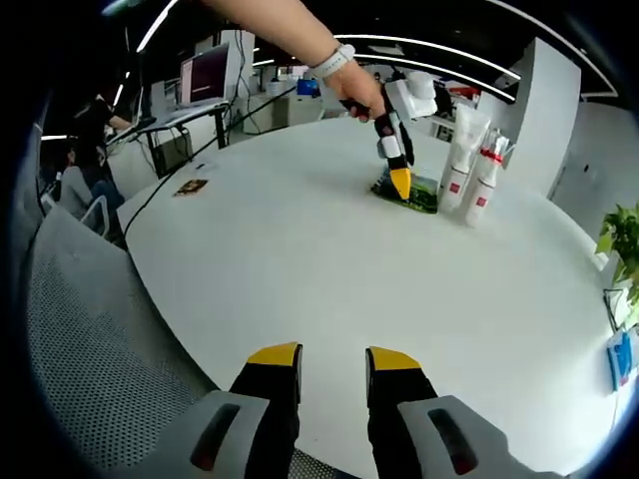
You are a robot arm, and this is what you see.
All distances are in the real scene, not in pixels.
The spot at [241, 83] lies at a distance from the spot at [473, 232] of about 3967 mm.
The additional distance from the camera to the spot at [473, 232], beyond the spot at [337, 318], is 113 mm.
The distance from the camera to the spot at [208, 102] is 518 mm.
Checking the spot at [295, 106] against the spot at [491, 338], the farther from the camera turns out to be the spot at [295, 106].
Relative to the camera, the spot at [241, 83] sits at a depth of 2474 mm.
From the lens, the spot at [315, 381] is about 133 mm away.
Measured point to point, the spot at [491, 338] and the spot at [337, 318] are 164 mm apart.
